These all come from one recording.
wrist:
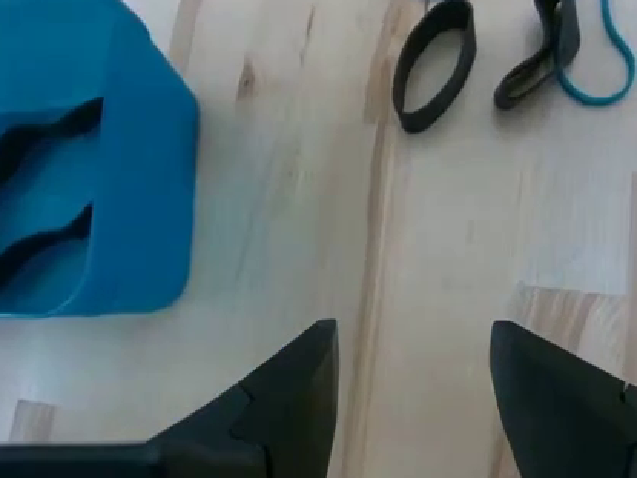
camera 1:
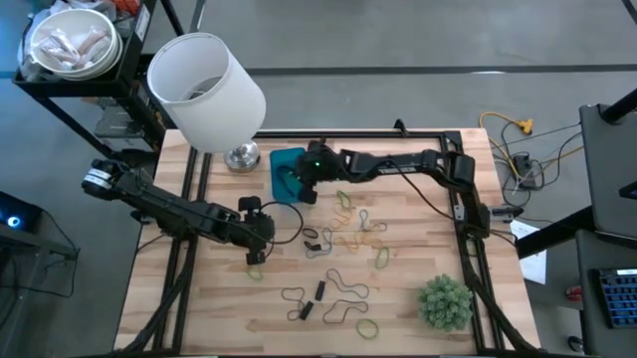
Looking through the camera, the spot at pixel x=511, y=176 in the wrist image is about 0.19 m away.
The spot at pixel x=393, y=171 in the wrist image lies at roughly 0.21 m from the camera.
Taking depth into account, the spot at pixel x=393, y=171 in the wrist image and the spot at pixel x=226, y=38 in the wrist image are 0.11 m apart.
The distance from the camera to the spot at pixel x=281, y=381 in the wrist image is 0.08 m.
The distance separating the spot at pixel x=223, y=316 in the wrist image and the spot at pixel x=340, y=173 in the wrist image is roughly 0.08 m.
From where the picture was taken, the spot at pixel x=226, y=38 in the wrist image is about 0.25 m away.
